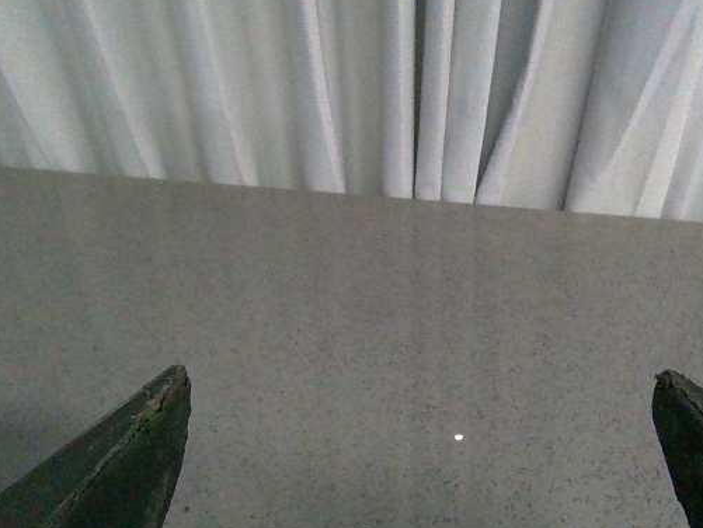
Q: Could you estimate how far the surface at [474, 458] is from the camera?
A: 36.7 cm
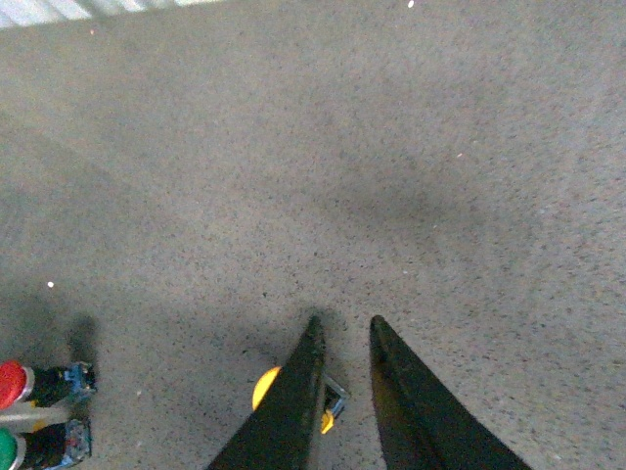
Q: Could you estimate how far the surface at [499, 284] is from the camera?
A: 27.4 cm
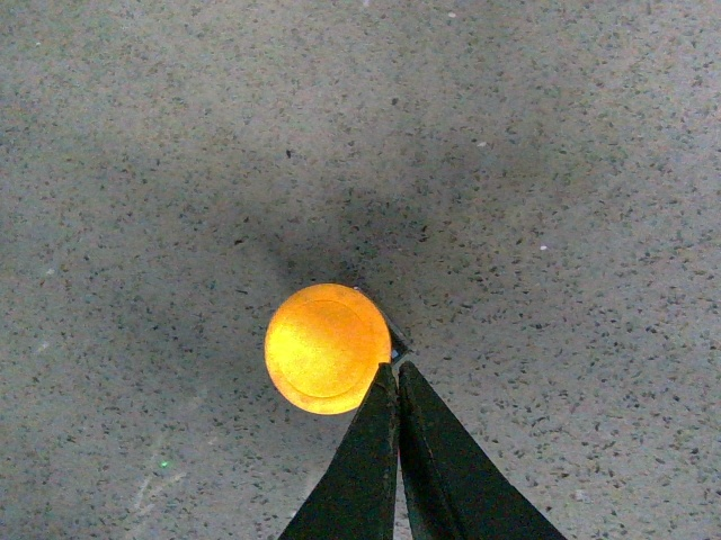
Q: Could you estimate how far the surface at [599, 97] is from the camera?
A: 19.9 cm
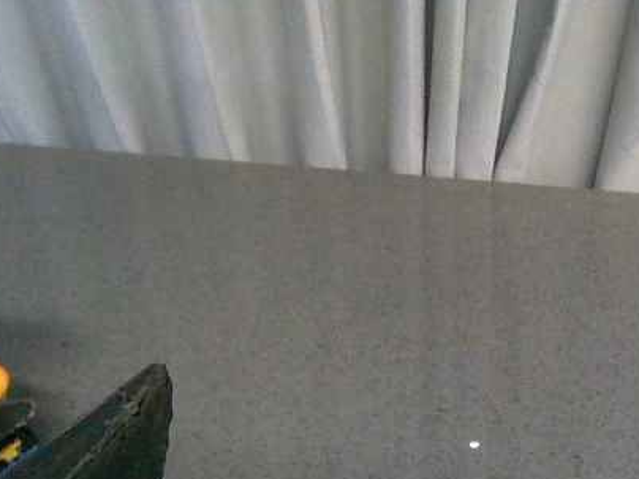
Q: Could you estimate how far the surface at [157, 46] is from the camera?
A: 71.3 cm
